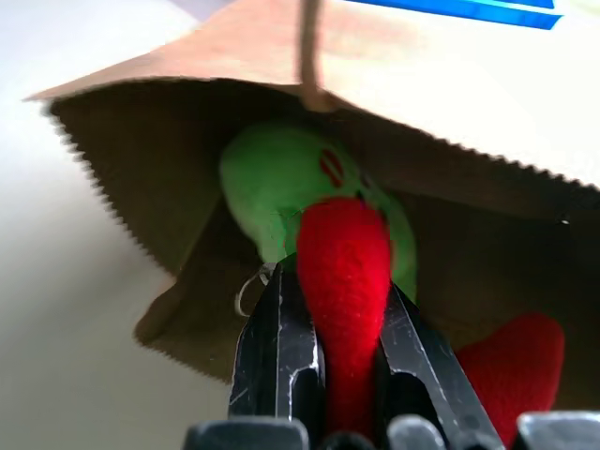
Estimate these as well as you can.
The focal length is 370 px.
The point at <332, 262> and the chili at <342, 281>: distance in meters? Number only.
0.004
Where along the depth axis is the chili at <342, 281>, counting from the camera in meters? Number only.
0.063
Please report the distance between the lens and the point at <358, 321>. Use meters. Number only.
0.060
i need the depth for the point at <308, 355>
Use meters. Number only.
0.056
